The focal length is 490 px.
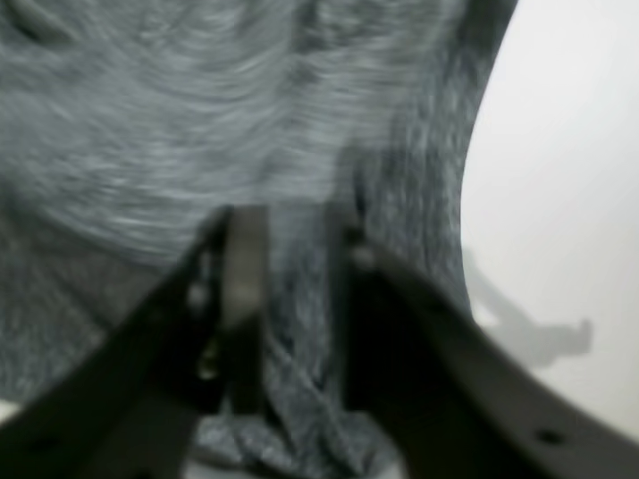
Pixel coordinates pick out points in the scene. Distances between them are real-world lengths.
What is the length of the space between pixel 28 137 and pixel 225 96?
9.2cm

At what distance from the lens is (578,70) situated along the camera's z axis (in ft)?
0.782

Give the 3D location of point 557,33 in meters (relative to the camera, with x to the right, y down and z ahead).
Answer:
(0.111, -0.097, 0.237)

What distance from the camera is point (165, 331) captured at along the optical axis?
0.075m

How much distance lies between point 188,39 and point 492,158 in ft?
0.505

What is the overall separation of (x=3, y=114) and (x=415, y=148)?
0.621 feet

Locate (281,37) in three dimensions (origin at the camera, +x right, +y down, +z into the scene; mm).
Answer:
(-18, -93, 226)

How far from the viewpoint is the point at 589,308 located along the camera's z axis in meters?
0.239

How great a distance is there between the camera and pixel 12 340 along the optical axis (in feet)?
0.718

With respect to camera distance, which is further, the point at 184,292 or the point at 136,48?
the point at 136,48

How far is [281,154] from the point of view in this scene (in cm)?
22.4

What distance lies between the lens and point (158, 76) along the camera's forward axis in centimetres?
22.9

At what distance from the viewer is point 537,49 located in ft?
0.776

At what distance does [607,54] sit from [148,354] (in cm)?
25.5

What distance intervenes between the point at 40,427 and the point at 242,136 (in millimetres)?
183

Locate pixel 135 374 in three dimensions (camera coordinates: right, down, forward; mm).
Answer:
(-26, 19, 67)

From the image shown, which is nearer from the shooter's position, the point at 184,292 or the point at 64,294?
the point at 184,292

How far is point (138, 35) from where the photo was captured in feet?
0.750

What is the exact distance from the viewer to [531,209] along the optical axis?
0.236 m

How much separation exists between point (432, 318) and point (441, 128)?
0.164 metres
